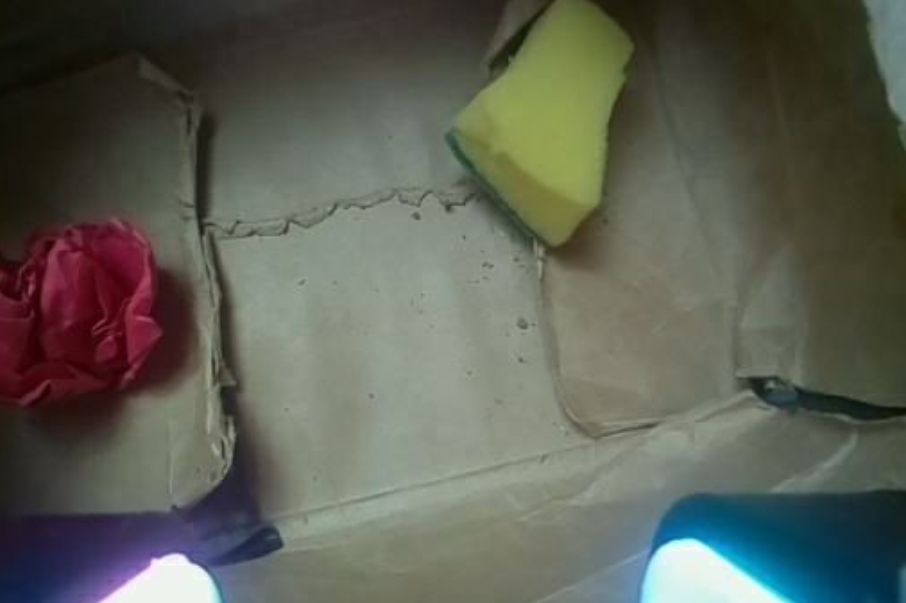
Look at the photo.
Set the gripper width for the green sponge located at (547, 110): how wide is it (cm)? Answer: 3.8 centimetres
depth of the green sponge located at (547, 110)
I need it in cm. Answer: 16.0 centimetres
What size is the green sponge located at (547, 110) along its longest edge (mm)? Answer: 61 millimetres
